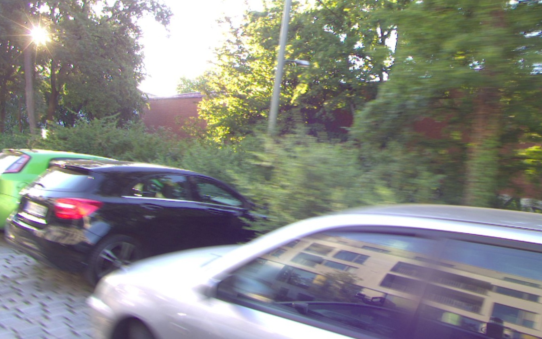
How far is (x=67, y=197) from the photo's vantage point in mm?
4604

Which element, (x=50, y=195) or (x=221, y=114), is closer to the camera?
(x=50, y=195)

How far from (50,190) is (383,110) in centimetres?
469

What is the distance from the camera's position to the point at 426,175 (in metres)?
5.56

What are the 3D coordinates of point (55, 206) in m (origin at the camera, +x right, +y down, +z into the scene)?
(-2.28, 0.40, 4.54)

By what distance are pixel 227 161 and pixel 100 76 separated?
38.5 feet

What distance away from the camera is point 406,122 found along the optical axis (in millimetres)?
6025

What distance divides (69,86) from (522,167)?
1926 centimetres

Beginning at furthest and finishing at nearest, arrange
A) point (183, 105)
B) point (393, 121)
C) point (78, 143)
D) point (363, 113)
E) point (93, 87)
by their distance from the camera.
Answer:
1. point (183, 105)
2. point (93, 87)
3. point (78, 143)
4. point (363, 113)
5. point (393, 121)

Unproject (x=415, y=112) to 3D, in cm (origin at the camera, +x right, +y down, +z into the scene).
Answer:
(215, -82, 576)

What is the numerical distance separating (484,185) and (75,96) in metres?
23.2

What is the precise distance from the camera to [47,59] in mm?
19028

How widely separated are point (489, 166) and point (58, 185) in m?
5.19

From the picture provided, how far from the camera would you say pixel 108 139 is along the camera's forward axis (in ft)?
45.3

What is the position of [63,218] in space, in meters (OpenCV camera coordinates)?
(-2.20, 0.52, 4.54)

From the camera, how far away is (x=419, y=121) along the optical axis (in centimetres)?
550

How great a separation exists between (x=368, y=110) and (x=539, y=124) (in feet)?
8.45

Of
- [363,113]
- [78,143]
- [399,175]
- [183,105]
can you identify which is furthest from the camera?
[183,105]

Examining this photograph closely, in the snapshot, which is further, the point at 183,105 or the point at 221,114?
the point at 183,105

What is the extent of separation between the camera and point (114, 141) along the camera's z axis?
42.7ft

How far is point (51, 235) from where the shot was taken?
4.43 m

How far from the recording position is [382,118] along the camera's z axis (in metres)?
6.46

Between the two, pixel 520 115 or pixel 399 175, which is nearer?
pixel 520 115
